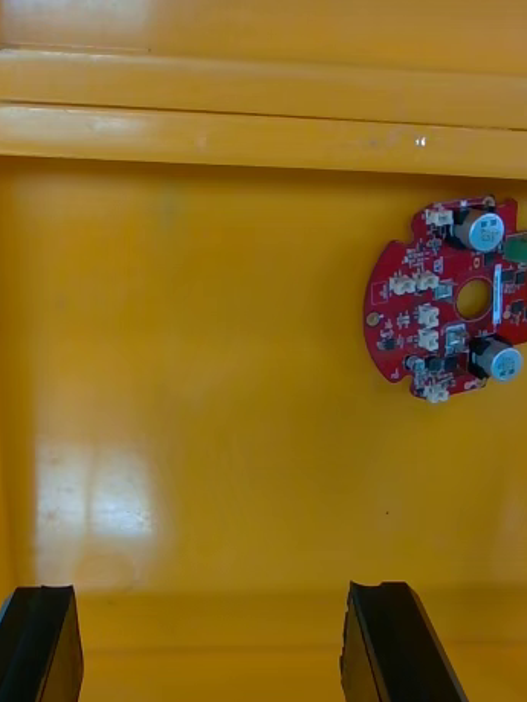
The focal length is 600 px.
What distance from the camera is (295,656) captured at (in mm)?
342

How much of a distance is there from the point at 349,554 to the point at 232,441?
3.75 inches

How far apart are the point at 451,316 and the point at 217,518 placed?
0.15m

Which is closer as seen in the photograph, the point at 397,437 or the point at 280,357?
the point at 280,357

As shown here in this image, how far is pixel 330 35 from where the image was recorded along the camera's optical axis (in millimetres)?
231

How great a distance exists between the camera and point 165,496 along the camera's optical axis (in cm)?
29.8

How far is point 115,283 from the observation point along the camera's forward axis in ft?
0.83

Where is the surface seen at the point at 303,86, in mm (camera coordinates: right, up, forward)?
(12, 79, 176)

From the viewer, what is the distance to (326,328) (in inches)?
10.91

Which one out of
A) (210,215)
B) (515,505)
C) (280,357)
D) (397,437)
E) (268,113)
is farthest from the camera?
(515,505)

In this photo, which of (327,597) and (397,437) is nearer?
(397,437)

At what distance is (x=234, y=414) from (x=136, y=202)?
0.11m

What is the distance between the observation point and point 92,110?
6.66 inches

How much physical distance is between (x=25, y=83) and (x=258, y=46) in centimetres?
10.2

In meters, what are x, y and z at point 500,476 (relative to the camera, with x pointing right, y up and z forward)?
(0.122, -0.065, 0.324)

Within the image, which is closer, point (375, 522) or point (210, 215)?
point (210, 215)

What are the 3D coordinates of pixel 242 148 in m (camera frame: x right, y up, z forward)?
(-0.007, 0.062, 0.180)

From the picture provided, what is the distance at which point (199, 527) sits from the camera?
12.11 inches

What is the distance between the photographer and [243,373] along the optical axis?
279mm

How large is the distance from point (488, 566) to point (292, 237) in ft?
0.72

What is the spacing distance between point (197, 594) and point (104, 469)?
91 millimetres

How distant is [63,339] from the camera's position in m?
0.26

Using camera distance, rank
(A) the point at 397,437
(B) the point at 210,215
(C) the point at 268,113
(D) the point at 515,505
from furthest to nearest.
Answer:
1. (D) the point at 515,505
2. (A) the point at 397,437
3. (B) the point at 210,215
4. (C) the point at 268,113
